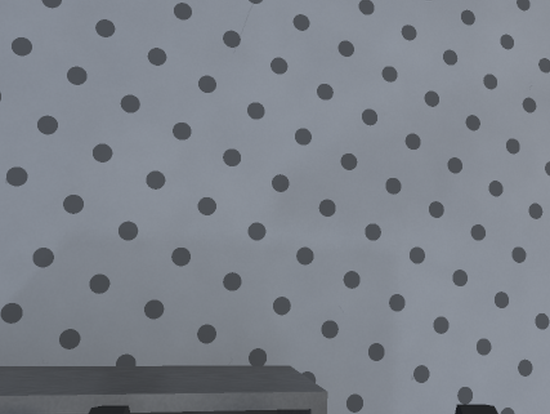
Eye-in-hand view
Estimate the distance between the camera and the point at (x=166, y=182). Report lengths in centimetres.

18.7 centimeters.

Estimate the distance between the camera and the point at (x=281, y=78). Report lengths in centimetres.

20.0 centimeters.

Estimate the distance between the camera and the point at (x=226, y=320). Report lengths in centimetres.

18.6 centimeters.

